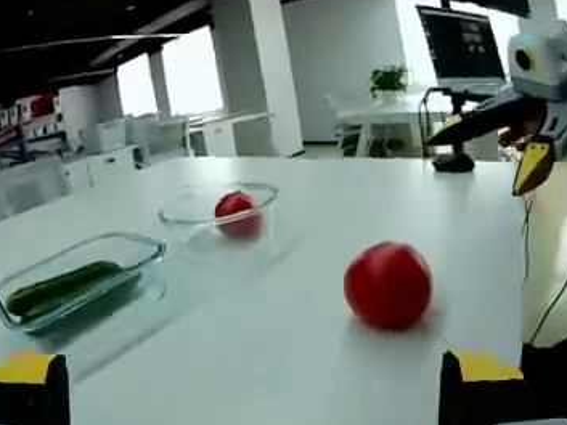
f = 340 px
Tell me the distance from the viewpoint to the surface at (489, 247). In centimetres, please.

The depth is 35.7 cm.

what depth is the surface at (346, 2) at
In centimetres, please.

The camera is 422.8 cm from the surface at (346, 2).

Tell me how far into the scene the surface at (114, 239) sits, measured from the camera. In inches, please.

Roughly 15.7 in from the viewpoint.

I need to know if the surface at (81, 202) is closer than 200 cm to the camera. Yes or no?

yes

